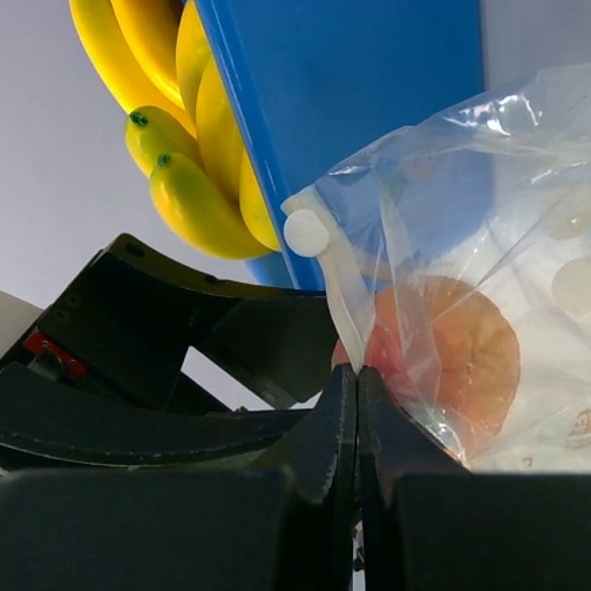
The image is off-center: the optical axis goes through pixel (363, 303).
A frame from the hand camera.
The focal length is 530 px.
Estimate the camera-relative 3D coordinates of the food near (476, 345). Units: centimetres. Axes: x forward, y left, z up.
(16.7, -3.6, -1.3)
